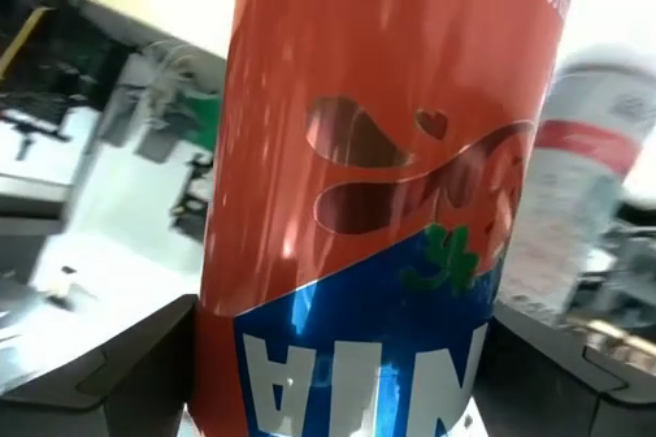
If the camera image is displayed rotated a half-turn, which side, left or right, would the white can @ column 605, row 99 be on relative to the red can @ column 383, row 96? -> Left.
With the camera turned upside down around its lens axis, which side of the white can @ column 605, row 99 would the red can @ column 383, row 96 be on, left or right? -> Right.
